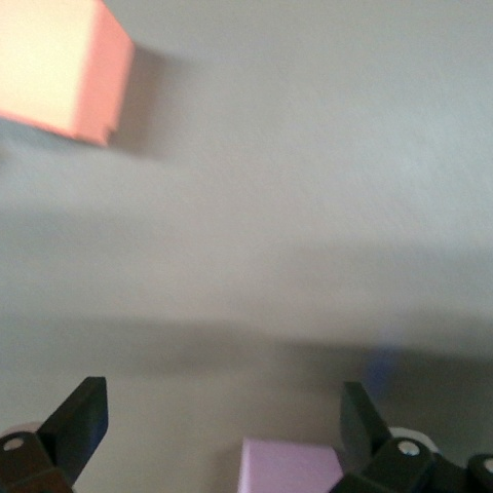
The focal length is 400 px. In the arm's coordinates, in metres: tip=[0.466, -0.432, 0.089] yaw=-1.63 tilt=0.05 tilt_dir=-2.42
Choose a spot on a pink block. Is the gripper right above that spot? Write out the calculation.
Pink block: at (274, 466)
Going straight down, the gripper lands at: (228, 327)
Offset right in the image ~ 0.027 m
Offset up in the image ~ -0.085 m
Image right, in the arm's axes = (cos(yaw), sin(yaw)) = (cos(-1.63), sin(-1.63)) = (-0.059, -0.998)
Image up, in the arm's axes = (-sin(yaw), cos(yaw)) = (0.998, -0.059)
Move = offset right * image right + offset up * image up = 0.027 * (-0.059, -0.998) + (-0.085) * (0.998, -0.059) = (-0.086, -0.022) m
New position = tip + move = (0.466, -0.432) + (-0.086, -0.022) = (0.380, -0.454) m
Length of the move = sqrt((-0.086)**2 + (-0.022)**2) = 0.089 m
Lined up (within 0.02 m)? 0.089 >= 0.02, so no
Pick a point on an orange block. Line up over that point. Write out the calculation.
Orange block: at (44, 64)
Going straight down, the gripper lands at: (228, 327)
Offset right in the image ~ -0.079 m
Offset up in the image ~ 0.145 m
Image right, in the arm's axes = (cos(yaw), sin(yaw)) = (cos(-1.63), sin(-1.63)) = (-0.059, -0.998)
Image up, in the arm's axes = (-sin(yaw), cos(yaw)) = (0.998, -0.059)
Move = offset right * image right + offset up * image up = -0.079 * (-0.059, -0.998) + 0.145 * (0.998, -0.059) = (0.149, 0.070) m
New position = tip + move = (0.466, -0.432) + (0.149, 0.070) = (0.615, -0.362) m
Length of the move = sqrt(0.149**2 + 0.070**2) = 0.165 m
Lined up to begin with (within 0.02 m)? 0.165 >= 0.02, so no
